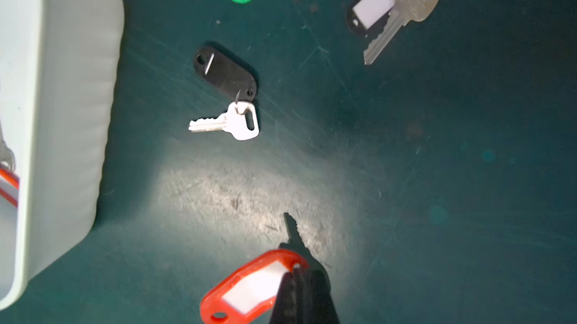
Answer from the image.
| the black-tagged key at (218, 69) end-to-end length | 4.9 centimetres. |
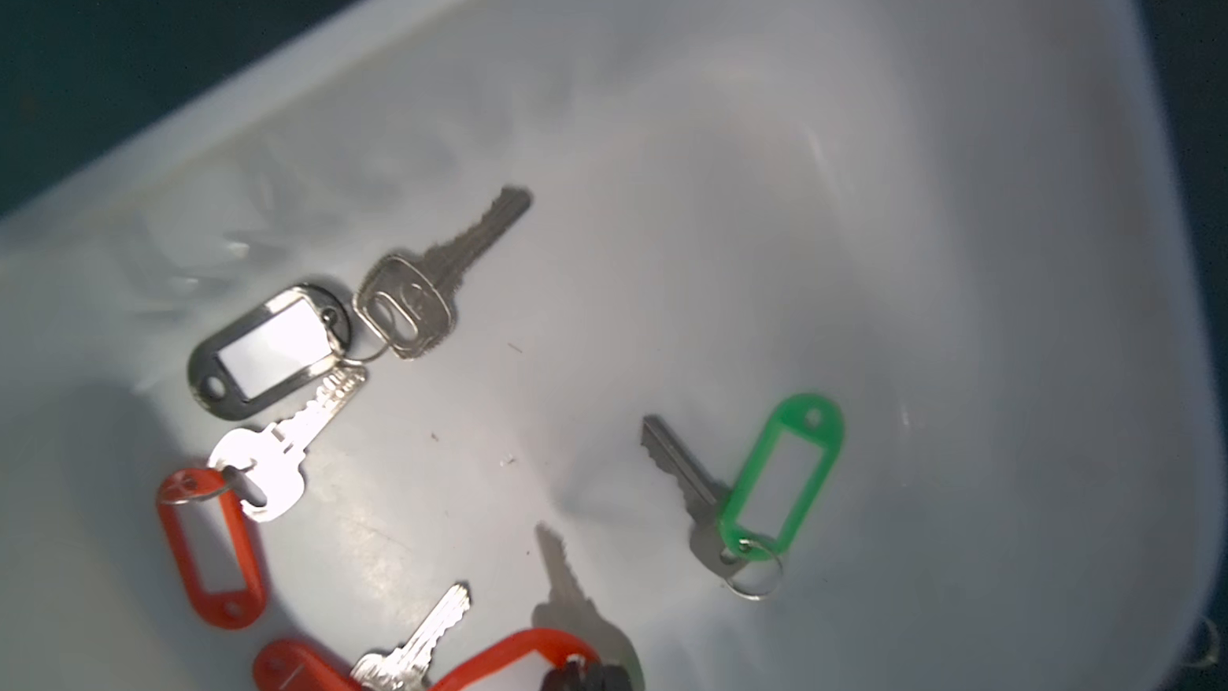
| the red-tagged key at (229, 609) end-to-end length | 4.5 centimetres. |
